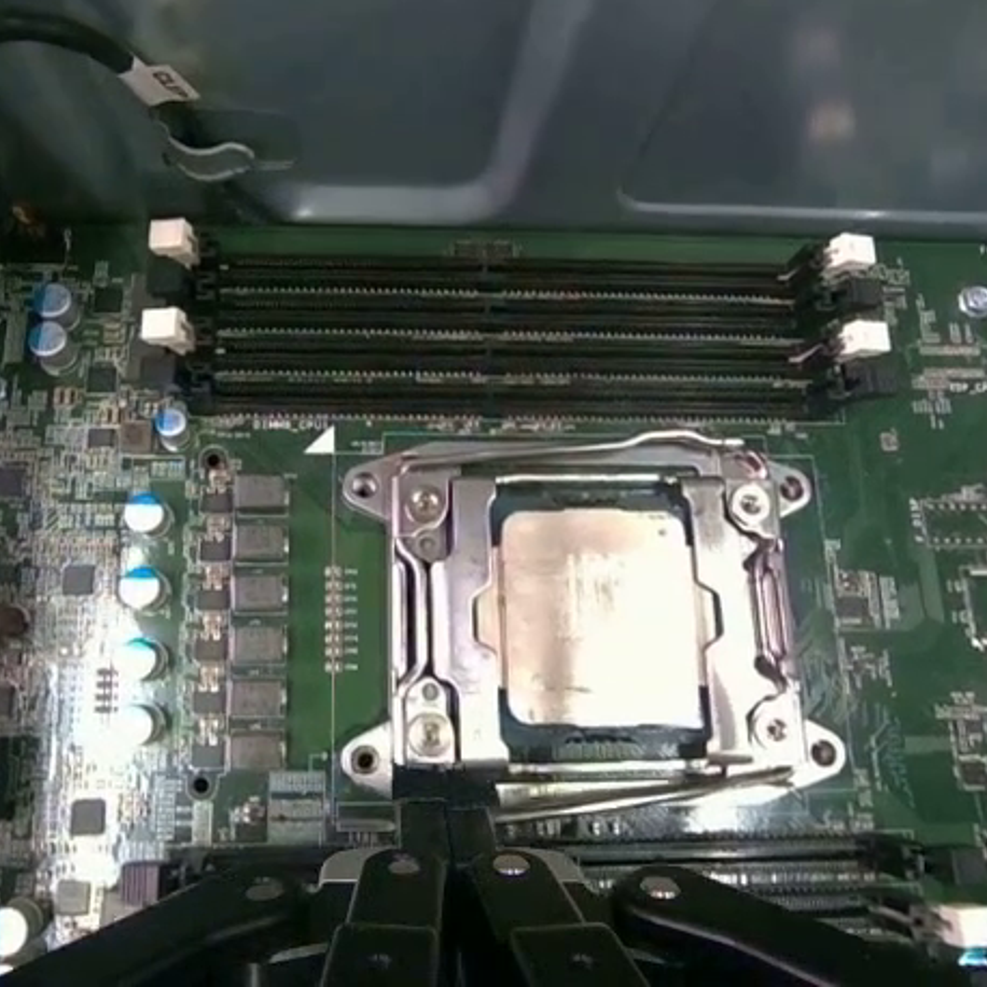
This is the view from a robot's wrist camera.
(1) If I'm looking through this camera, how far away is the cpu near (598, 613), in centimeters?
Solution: 17.4 cm
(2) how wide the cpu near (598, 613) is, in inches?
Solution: 1.6 in
